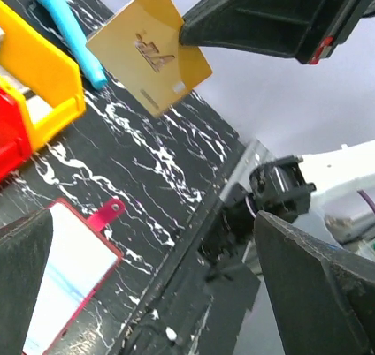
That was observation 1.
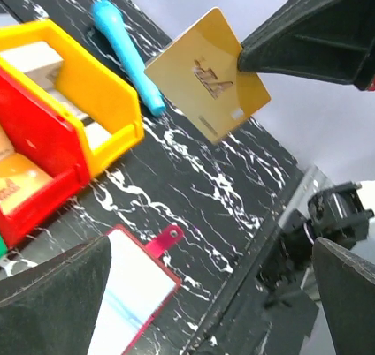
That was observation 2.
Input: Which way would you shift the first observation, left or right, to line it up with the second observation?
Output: right
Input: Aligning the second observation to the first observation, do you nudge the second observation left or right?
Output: left
